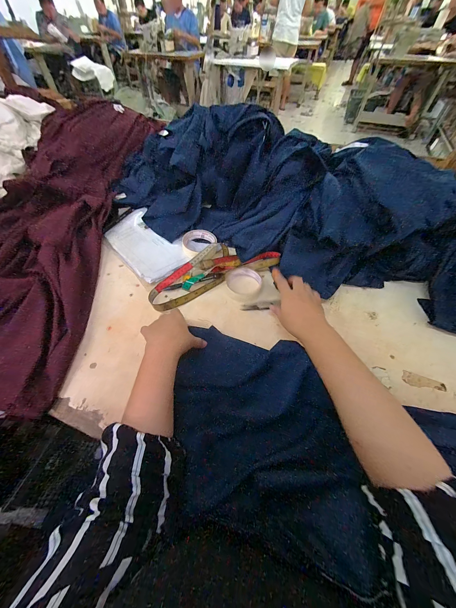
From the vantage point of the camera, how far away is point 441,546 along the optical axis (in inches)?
6.80

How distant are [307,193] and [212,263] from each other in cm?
27.3

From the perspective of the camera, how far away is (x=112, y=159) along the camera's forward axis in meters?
0.807

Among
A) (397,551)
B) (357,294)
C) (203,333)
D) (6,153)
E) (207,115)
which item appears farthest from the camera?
(6,153)

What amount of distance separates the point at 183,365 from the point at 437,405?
0.412m

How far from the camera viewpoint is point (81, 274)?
50.3 centimetres

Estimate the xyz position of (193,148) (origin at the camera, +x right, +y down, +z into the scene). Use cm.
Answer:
(-10.0, -44.7, 63.9)

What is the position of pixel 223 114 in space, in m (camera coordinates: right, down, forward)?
(-0.015, -0.564, 0.658)

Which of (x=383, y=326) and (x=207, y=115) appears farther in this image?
(x=207, y=115)

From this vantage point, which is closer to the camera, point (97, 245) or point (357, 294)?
point (357, 294)

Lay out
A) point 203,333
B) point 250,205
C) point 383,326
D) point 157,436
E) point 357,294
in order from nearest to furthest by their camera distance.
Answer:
point 157,436, point 203,333, point 383,326, point 357,294, point 250,205

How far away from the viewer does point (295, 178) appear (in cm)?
52.2

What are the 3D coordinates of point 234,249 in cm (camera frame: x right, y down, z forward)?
(1.6, -14.3, 57.9)

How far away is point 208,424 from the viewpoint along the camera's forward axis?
32.6 cm

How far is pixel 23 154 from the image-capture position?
81.4 centimetres

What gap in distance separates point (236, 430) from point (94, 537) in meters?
0.186

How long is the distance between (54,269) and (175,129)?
68.9 cm

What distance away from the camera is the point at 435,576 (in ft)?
0.547

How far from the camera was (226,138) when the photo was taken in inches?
24.92

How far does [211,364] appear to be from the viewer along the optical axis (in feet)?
1.206

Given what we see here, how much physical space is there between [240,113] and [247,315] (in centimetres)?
60.0

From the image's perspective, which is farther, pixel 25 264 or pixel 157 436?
pixel 25 264

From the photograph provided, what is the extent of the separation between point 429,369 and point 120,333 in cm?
58.1
